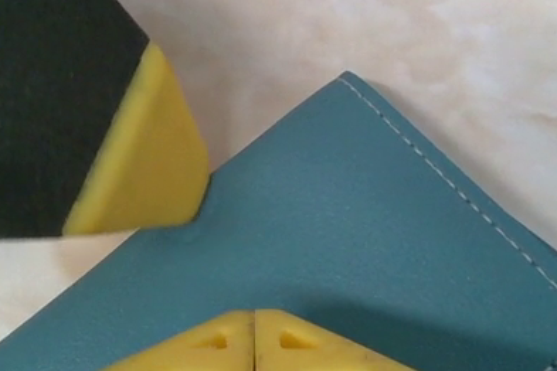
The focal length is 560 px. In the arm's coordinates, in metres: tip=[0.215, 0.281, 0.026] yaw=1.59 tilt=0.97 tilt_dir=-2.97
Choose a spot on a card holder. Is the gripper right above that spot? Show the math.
Card holder: pixel (340, 223)
Spot straight below the gripper: (280, 360)
Gap right in the picture ≈ 0.014 m
Gap up in the picture ≈ 0.024 m
Picture right, in the arm's axes = (cos(yaw), sin(yaw)) = (cos(1.59), sin(1.59)) = (-0.019, 1.000)
Picture up, in the arm's axes = (-sin(yaw), cos(yaw)) = (-1.000, -0.019)
Move = gap right · picture right + gap up · picture up = 0.014 · (-0.019, 1.000) + 0.024 · (-1.000, -0.019) = (-0.024, 0.014) m
Goal = tip + move = (0.215, 0.281) + (-0.024, 0.014) = (0.191, 0.295) m
Distance to move = √((-0.024)² + 0.014²) = 0.028 m
Lined up (within 0.02 m)? 0.028 ≥ 0.02, so no
